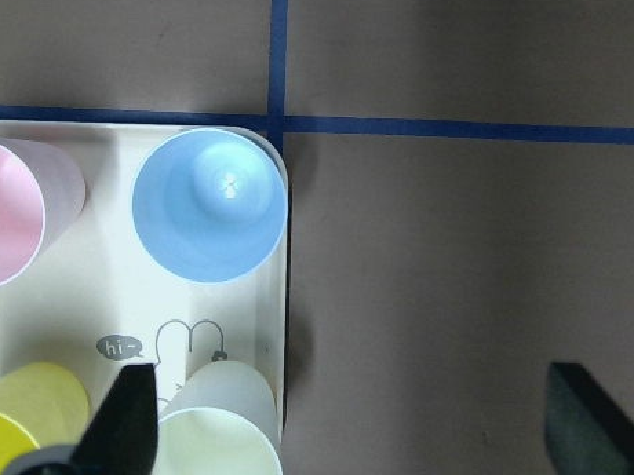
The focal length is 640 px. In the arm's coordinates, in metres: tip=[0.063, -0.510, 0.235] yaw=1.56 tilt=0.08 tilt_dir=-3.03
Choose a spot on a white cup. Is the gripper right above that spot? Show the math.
White cup: at (219, 427)
Where the gripper would land: (335, 226)
Gap right in the image ≈ -0.075 m
Gap up in the image ≈ -0.127 m
Image right, in the arm's axes = (cos(yaw), sin(yaw)) = (cos(1.56), sin(1.56)) = (0.011, 1.000)
Image up, in the arm's axes = (-sin(yaw), cos(yaw)) = (-1.000, 0.011)
Move = gap right × image right + gap up × image up = -0.075 × (0.011, 1.000) + (-0.127) × (-1.000, 0.011) = (0.126, -0.076) m
Goal = tip + move = (0.063, -0.510) + (0.126, -0.076) = (0.189, -0.586) m
Length of the move = √(0.126² + (-0.076)²) = 0.147 m
Lined up (within 0.02 m)? 0.147 ≥ 0.02, so no
